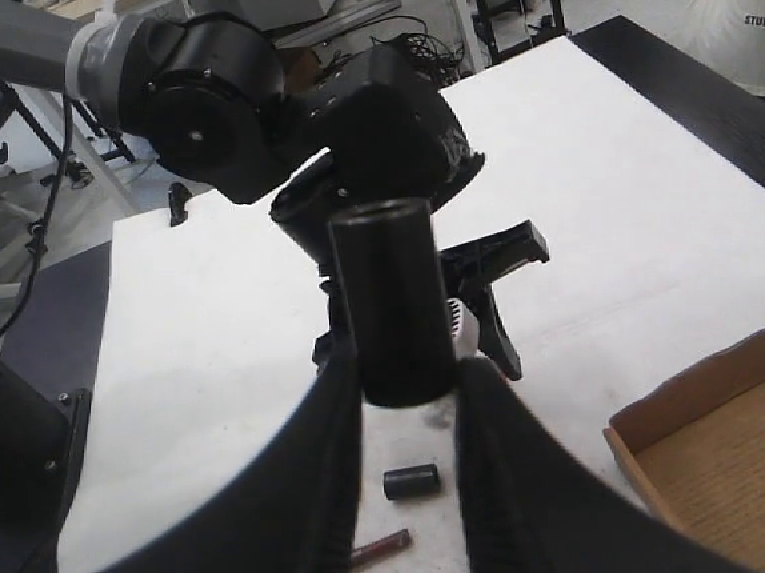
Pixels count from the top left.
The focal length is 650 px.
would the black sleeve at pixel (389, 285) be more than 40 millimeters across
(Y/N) N.
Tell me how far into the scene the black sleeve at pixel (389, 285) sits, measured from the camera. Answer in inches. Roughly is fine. 4 inches.
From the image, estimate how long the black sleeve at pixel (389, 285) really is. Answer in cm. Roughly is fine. 4 centimeters.
